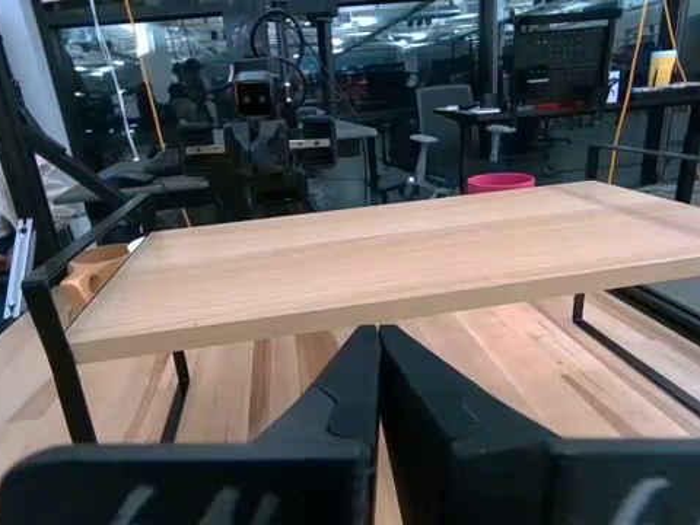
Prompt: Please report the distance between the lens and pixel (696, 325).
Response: That's 44 centimeters.

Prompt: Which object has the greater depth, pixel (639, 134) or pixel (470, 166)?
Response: Farther: pixel (639, 134)

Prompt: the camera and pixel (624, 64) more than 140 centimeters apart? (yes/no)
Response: Yes.

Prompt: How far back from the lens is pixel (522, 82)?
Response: Depth: 232 centimeters.

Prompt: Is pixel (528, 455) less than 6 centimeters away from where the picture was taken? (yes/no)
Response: Yes.

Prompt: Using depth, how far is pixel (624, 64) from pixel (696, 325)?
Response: About 248 centimeters.

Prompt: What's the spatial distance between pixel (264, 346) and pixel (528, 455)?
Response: Close to 47 centimeters.

